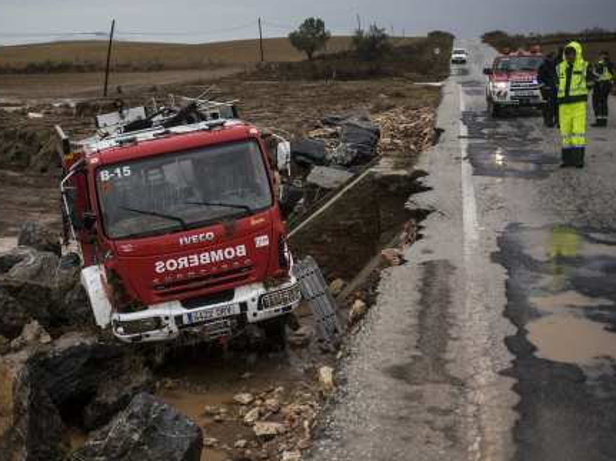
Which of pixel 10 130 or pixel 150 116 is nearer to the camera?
pixel 150 116

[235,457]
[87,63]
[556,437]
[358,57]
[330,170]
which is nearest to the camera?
[556,437]

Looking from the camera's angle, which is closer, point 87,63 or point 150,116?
point 150,116

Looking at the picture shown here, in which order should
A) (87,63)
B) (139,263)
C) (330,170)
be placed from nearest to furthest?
(139,263)
(330,170)
(87,63)

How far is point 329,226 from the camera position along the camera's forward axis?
11173 millimetres

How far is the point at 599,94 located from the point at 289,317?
38.7 feet

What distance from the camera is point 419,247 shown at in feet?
25.9

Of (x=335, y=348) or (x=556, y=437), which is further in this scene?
(x=335, y=348)

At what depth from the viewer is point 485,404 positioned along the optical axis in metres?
4.44

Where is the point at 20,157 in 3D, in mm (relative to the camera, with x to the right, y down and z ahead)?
(-9517, -2429, 24029)

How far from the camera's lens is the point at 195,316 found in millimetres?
7410

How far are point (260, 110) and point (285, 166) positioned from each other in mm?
19631

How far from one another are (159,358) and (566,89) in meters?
7.72

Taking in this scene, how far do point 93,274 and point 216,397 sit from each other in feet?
6.51

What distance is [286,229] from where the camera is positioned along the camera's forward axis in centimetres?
1215

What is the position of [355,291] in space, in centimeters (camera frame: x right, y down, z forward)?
(60, 79, 959)

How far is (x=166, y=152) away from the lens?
7.63 meters

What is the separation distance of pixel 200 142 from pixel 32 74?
2559 inches

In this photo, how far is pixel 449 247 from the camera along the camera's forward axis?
781 cm

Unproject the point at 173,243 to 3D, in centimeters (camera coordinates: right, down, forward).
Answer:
(-135, 13, 738)

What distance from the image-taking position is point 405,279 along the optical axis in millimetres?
6905

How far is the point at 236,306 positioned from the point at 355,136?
11457mm

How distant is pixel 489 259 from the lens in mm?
7320
